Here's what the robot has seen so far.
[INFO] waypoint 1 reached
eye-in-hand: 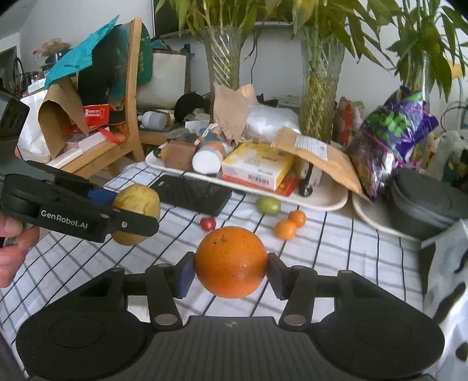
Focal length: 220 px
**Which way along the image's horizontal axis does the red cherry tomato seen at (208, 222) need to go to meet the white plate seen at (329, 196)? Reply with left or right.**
right

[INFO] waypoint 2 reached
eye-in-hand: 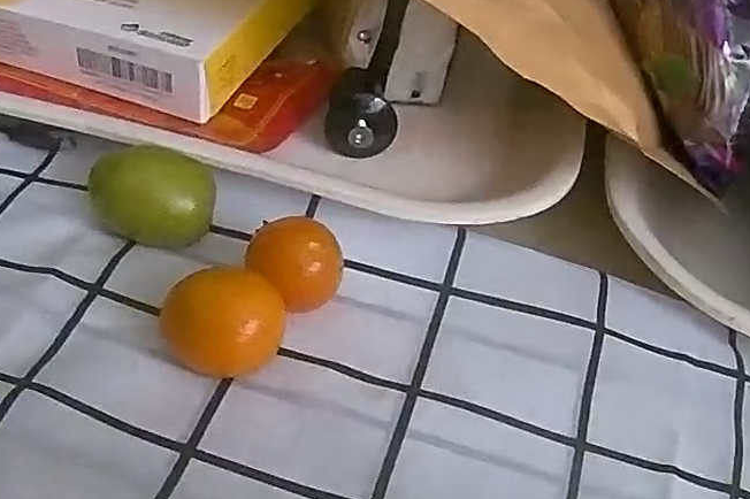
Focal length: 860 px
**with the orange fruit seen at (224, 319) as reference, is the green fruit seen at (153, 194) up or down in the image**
up

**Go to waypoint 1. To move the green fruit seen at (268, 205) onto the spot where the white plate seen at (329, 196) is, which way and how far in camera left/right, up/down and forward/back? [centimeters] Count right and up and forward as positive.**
[+11.4, +1.5, +3.1]

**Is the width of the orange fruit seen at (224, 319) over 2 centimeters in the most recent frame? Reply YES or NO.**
YES

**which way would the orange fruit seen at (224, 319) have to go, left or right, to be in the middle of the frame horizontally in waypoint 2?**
right

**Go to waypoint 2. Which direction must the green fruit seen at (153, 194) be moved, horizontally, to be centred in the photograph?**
right

